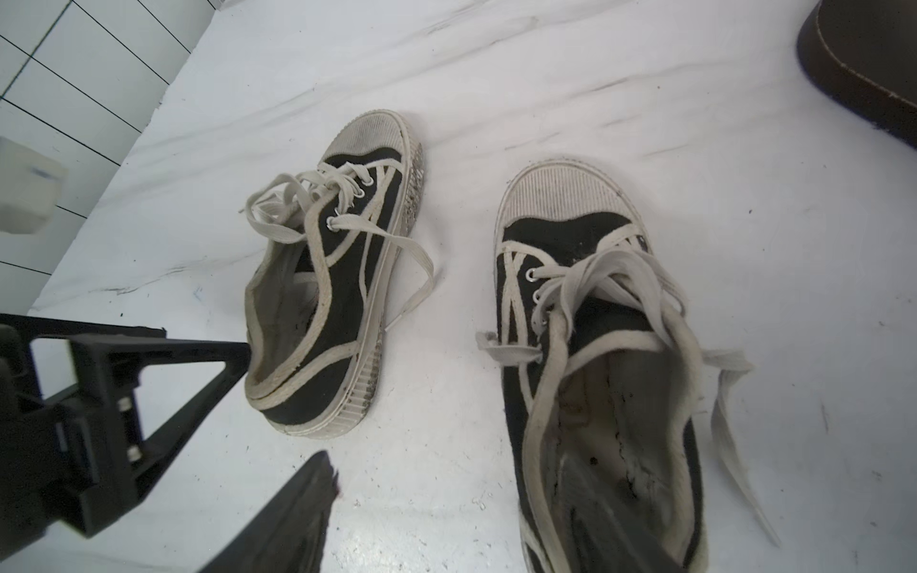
> What's the hand-relative offset to the shoe near column 335, row 216? Round it.
8 centimetres to the left, 3 centimetres up, 17 centimetres forward.
